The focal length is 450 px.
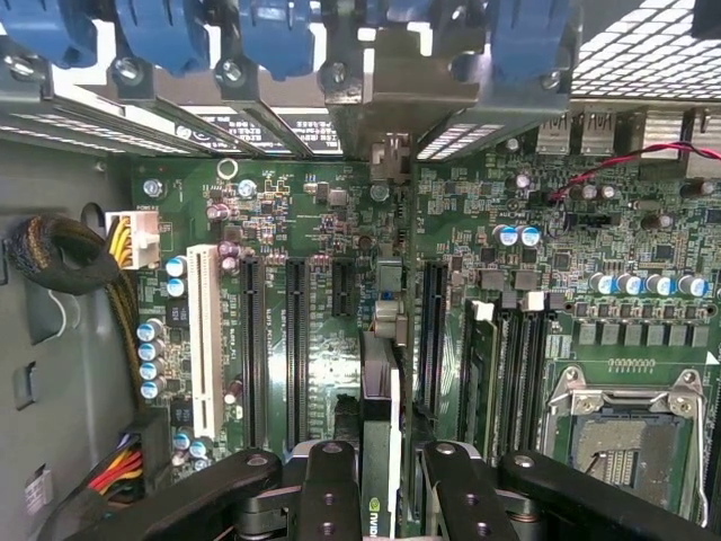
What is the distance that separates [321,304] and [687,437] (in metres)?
0.187

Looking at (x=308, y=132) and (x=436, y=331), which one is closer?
(x=308, y=132)

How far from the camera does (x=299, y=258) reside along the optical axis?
0.647 feet

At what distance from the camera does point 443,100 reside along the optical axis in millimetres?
86

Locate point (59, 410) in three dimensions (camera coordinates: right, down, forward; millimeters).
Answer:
(-112, 50, 163)

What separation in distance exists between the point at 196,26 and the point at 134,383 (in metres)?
0.182

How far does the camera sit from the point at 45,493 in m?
0.157

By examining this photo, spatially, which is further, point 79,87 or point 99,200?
point 99,200

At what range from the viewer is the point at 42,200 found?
0.151m

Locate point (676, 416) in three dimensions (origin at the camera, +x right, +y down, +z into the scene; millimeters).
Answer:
(150, 67, 207)

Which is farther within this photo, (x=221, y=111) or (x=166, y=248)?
(x=166, y=248)

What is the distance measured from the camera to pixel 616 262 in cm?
19.9

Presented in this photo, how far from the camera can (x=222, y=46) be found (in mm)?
81

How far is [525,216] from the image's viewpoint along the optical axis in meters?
0.196

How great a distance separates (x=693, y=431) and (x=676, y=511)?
42 millimetres

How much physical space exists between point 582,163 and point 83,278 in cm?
20.1

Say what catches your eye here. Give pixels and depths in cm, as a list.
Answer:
- blue slot clips (276, 34): 7.2 cm
- green motherboard (631, 225): 19.7 cm
- gpu (380, 416): 12.9 cm

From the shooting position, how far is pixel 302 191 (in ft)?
0.641
